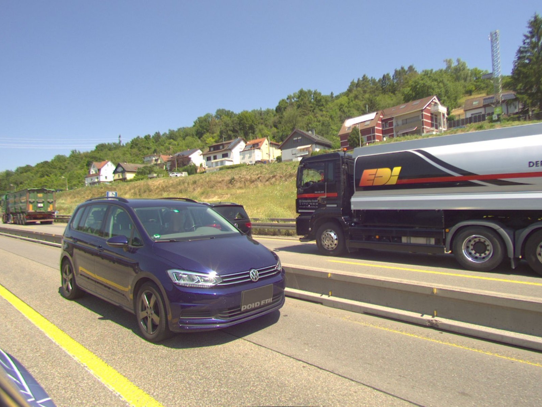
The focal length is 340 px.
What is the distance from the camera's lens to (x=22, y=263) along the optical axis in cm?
996

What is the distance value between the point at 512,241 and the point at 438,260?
1671 mm

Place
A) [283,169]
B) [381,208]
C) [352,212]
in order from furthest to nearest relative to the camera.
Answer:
1. [283,169]
2. [352,212]
3. [381,208]

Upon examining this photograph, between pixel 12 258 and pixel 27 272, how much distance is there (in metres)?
3.47

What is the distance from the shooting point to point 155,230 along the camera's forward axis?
527 cm

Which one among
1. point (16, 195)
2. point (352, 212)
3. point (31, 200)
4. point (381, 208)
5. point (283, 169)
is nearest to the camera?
point (381, 208)

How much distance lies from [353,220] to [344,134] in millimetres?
66948

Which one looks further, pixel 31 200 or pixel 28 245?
pixel 31 200

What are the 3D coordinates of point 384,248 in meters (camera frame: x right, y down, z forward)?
(3.03, 1.15, 8.85)

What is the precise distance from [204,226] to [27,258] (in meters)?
8.31

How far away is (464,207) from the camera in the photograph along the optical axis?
24.0 ft

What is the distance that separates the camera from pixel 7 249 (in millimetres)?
13857

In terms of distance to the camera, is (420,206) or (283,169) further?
(283,169)

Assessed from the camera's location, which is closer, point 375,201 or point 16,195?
point 375,201

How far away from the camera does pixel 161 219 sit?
656 cm

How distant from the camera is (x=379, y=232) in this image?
28.6 feet

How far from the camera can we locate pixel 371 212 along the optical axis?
9.63m

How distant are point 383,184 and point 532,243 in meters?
3.39

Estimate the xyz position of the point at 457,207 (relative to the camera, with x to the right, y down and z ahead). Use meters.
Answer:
(4.19, 0.09, 7.43)

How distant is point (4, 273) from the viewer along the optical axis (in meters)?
8.14

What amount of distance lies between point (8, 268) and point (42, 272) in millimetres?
1530

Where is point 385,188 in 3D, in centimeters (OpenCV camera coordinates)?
(297, -38, 863)

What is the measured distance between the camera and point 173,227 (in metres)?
5.66
